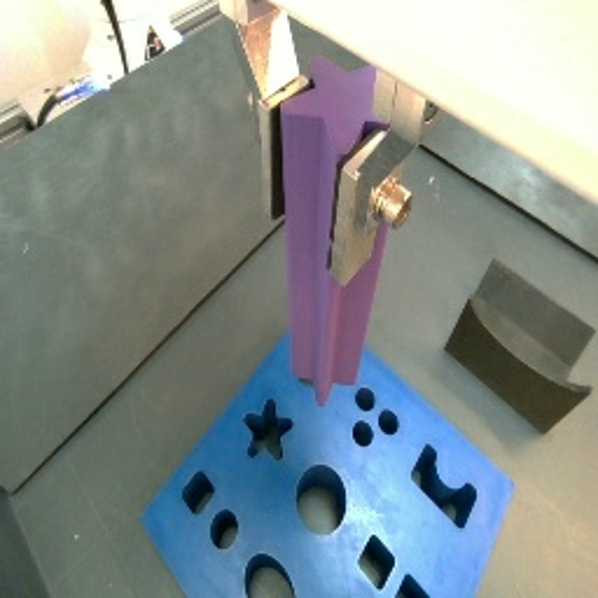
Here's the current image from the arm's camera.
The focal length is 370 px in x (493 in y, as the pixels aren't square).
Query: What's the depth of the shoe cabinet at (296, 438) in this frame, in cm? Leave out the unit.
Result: Can't see any shoe cabinet.
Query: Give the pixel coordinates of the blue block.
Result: (444, 552)
